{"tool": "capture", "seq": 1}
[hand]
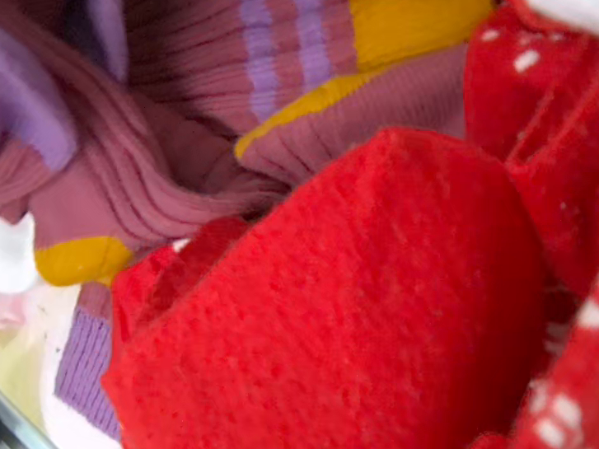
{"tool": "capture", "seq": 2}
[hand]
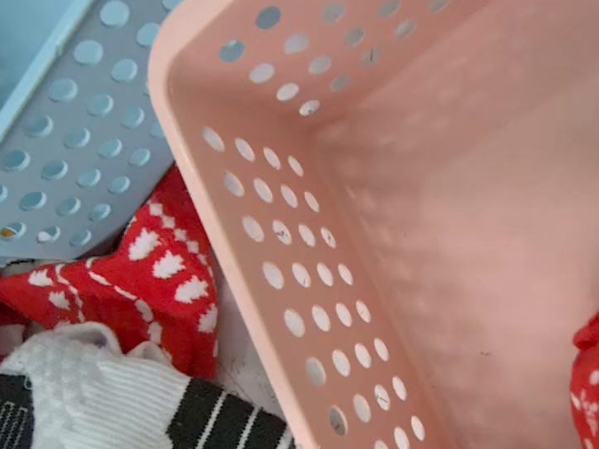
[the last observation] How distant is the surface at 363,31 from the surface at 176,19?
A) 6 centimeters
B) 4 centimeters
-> A
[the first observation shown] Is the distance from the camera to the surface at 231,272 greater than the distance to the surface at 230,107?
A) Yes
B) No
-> B
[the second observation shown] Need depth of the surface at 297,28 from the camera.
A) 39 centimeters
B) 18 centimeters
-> B
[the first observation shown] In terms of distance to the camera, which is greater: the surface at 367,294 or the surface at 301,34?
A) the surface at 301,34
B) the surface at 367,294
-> A
